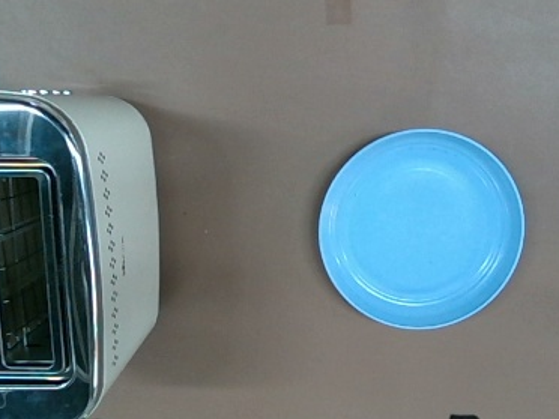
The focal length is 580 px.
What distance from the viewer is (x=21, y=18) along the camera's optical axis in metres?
0.561

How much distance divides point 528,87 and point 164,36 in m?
0.350

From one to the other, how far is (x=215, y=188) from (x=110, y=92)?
13.5 cm

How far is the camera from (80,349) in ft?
1.406

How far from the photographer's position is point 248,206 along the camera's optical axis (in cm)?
58.2

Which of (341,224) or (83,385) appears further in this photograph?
(341,224)

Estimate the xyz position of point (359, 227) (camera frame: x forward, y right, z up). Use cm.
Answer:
(57.1, 8.0, -1.8)

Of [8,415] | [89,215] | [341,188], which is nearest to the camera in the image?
[89,215]

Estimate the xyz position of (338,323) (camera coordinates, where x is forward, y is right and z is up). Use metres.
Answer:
(0.599, 0.062, -0.118)

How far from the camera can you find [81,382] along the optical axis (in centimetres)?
43.1

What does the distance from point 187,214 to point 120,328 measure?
149 millimetres

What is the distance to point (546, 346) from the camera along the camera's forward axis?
590mm

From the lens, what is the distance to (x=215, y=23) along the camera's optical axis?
55.1 centimetres

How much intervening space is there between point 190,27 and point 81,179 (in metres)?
0.218

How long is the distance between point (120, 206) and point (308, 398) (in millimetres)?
296

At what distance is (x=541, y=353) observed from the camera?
1.943ft

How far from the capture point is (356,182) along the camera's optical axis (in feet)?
1.832

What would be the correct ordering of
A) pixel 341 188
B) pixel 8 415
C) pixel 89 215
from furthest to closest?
1. pixel 341 188
2. pixel 8 415
3. pixel 89 215

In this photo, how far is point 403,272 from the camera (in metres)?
0.577

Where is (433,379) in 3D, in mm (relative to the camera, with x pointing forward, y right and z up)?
(604, 163, -179)

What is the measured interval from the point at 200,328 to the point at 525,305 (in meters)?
0.336

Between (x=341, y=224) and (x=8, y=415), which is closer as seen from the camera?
(x=8, y=415)
